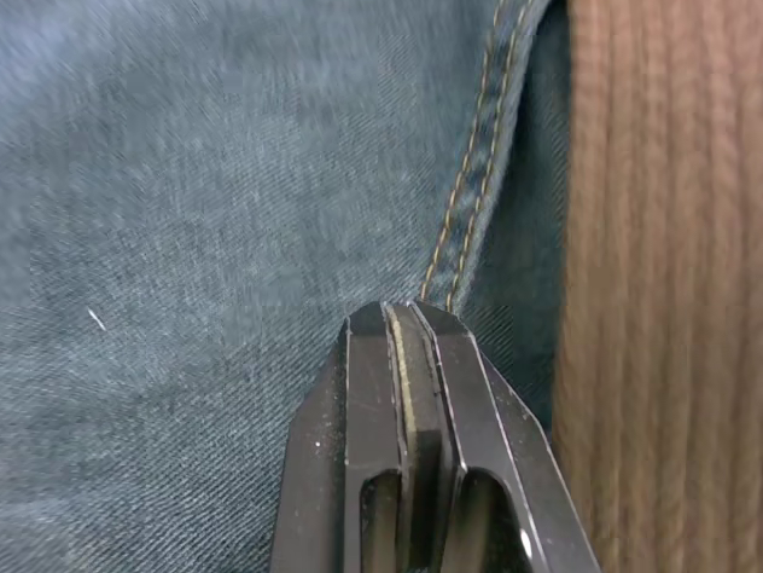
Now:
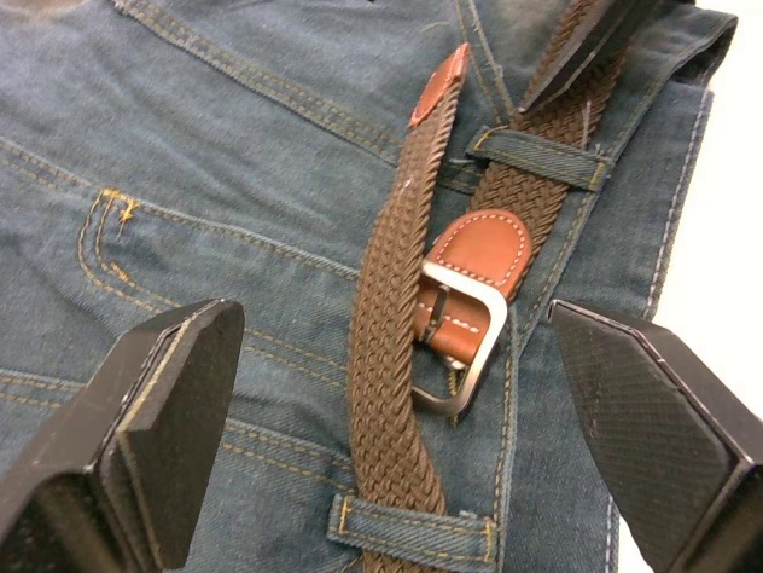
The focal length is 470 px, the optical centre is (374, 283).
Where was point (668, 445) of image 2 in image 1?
on the gripper
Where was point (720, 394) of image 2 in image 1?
on the gripper
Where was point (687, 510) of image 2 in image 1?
on the gripper
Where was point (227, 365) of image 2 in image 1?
on the gripper
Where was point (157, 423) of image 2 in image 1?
on the gripper
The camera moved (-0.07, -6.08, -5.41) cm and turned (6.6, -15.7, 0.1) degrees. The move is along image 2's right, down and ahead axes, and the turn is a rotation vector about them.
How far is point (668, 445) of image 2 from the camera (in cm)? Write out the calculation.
Match in image 1: it moves with the camera, so can't triangulate
Depth by eye ≈ 6.5 cm
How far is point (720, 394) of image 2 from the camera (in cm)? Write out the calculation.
Match in image 1: it moves with the camera, so can't triangulate
Depth by eye ≈ 6.2 cm
